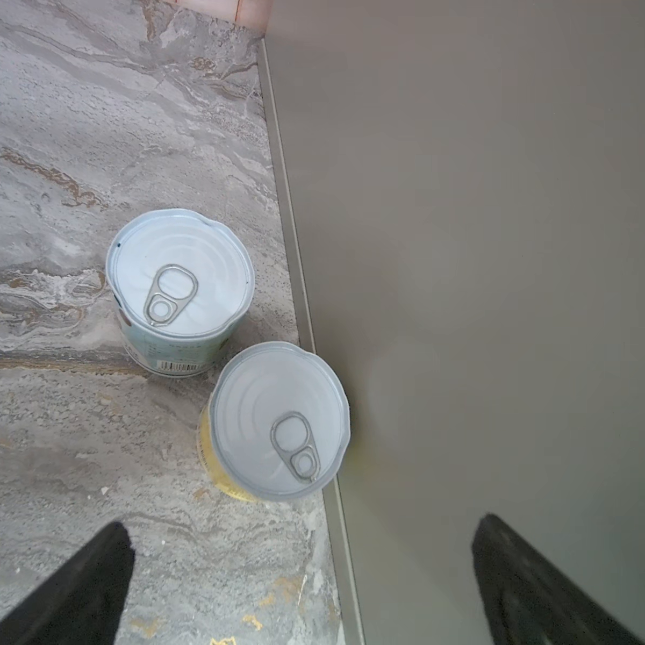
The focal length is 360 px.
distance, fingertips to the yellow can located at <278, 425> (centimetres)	9.0
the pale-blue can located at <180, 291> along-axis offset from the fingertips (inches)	4.6
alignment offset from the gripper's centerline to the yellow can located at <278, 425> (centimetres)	left 1.0; down 3.3
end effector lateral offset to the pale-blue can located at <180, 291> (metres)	left 0.061
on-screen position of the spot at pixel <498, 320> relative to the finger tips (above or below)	above
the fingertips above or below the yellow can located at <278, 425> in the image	below
